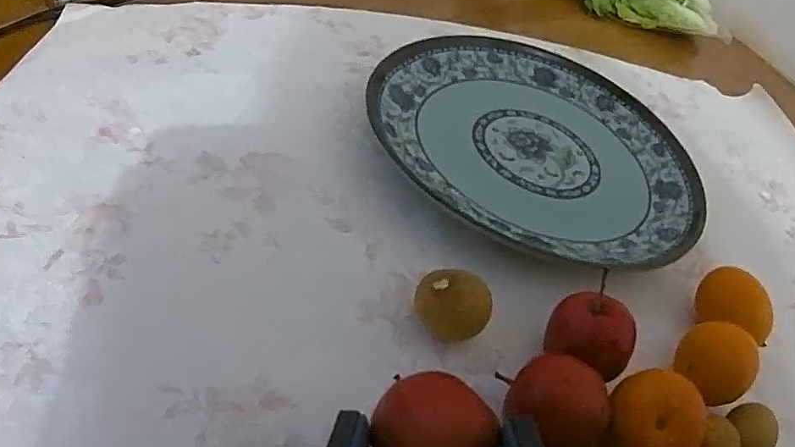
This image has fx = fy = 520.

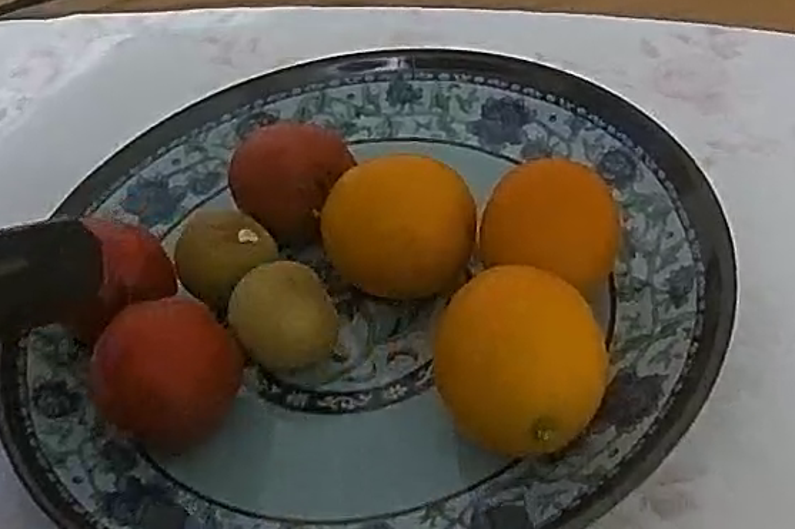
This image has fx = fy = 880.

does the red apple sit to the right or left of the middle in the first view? right
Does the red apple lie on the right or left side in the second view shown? left
